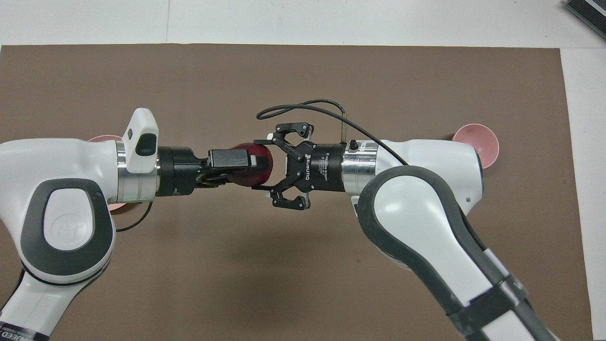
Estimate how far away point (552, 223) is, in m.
0.865
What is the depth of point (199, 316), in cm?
82.4
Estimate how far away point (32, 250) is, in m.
0.345
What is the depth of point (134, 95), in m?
0.900
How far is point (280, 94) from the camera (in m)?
0.911
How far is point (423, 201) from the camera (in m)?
0.324
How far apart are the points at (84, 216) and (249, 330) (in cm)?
58.4
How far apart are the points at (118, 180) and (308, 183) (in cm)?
26.9
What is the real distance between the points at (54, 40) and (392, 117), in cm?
99.3
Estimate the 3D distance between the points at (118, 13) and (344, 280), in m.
0.990
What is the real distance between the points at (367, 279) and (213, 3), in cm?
89.2
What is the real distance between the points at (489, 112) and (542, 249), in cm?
39.2
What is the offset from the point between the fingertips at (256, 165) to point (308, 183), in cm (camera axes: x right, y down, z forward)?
9.1, 3.1, -5.4
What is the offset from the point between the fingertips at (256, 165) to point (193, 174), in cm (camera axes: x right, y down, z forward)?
-8.0, 1.5, -9.6
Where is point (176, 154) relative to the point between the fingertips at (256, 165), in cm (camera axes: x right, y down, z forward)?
-10.3, -1.4, -10.2
